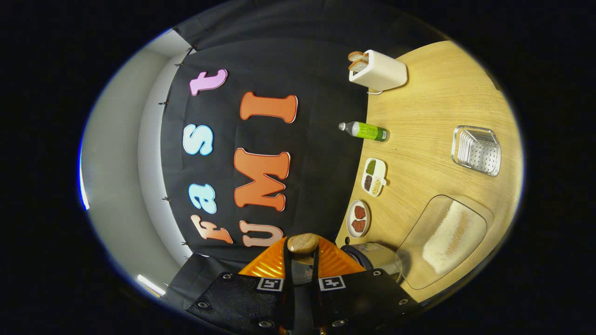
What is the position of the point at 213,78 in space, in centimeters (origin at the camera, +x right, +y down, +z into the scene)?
(-49.1, -59.7, 58.1)

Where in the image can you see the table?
(433, 107)

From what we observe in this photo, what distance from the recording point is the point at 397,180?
455mm

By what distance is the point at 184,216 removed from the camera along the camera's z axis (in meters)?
0.861

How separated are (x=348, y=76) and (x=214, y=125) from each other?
784mm

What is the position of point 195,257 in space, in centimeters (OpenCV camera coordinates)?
(-97.2, 92.0, 89.7)

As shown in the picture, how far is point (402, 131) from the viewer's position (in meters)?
0.434

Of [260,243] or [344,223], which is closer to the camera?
[344,223]

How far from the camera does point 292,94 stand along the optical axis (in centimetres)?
64.7

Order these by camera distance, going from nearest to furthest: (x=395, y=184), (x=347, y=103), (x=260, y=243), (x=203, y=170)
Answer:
(x=395, y=184) → (x=347, y=103) → (x=203, y=170) → (x=260, y=243)

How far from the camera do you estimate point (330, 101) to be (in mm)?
663

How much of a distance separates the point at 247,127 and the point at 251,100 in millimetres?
165

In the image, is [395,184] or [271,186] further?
[271,186]

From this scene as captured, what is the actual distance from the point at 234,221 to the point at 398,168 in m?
0.981

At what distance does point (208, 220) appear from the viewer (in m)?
0.874

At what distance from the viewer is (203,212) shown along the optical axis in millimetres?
852

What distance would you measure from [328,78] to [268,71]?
31.2 cm

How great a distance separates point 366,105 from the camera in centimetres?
67.2

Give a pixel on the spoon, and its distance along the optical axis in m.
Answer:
(302, 243), 0.110 m
